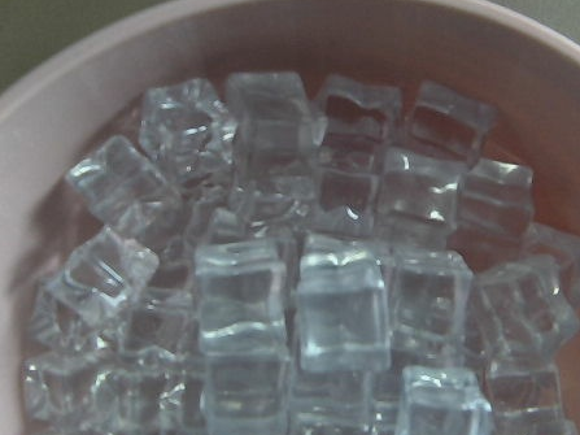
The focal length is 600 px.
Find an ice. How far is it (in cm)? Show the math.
Pixel: (187, 131)
Endpoints: (187, 81), (187, 187)
Span in the image = 187 - 81 = 106 px
True span ≈ 2.8 cm
Distance = focal length × true span / span in the image = 600 × 2.8 / 106 = 15.8 cm
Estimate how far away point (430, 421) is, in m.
0.15
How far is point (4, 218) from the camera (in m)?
0.14
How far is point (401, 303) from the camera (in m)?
0.17
